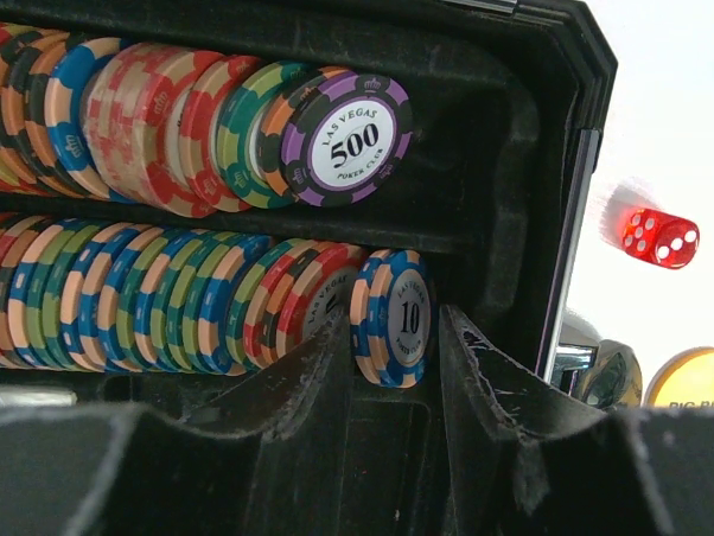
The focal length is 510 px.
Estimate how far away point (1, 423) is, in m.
0.034
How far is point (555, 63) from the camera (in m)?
0.119
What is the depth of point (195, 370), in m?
0.133
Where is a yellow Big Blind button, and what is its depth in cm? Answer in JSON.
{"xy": [707, 378], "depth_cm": 19.9}
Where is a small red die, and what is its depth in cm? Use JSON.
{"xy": [658, 234], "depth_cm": 16.7}
